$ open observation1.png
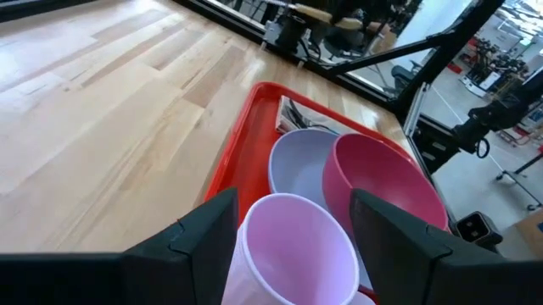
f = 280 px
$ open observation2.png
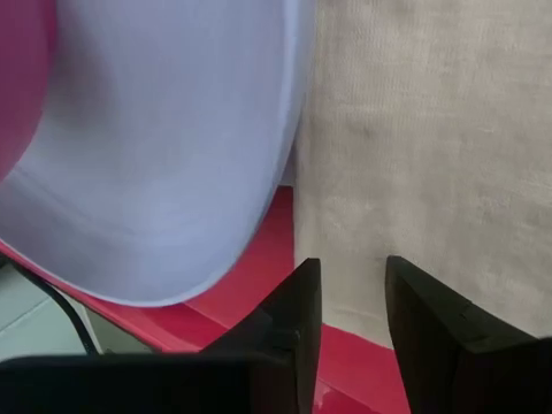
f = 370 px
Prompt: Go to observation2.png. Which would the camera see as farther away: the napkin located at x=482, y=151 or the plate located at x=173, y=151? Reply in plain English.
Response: It's the plate.

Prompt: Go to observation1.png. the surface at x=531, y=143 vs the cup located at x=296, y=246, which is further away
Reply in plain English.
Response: The surface at x=531, y=143 lies farther out.

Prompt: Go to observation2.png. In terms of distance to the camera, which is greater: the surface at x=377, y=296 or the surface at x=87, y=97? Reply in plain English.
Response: Farther: the surface at x=87, y=97

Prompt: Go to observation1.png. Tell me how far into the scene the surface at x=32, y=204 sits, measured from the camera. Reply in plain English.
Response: Roughly 8.6 inches from the viewpoint.

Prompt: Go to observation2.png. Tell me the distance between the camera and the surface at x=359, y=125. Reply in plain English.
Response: 3.9 inches, roughly.

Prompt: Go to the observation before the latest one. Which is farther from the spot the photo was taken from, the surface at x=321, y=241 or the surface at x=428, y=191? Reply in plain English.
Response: Looks like the surface at x=428, y=191.

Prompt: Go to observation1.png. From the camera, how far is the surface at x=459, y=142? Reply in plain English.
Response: The surface at x=459, y=142 sits about 32.1 inches away.

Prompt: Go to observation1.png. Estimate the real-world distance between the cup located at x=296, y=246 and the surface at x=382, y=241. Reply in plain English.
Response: 6.3 inches or so.

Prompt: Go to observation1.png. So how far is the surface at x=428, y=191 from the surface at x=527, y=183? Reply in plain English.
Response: It's about 164.6 inches.

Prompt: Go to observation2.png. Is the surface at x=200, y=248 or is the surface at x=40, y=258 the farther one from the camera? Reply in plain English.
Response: The surface at x=40, y=258 is more distant.

